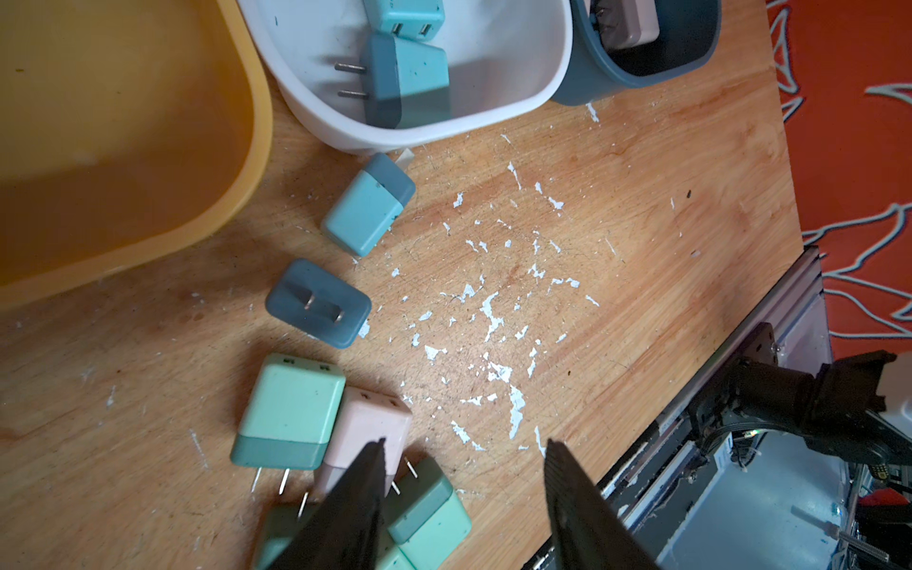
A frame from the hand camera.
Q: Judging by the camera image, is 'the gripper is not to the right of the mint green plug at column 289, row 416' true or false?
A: false
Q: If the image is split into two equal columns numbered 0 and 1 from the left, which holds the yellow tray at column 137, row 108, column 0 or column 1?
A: column 0
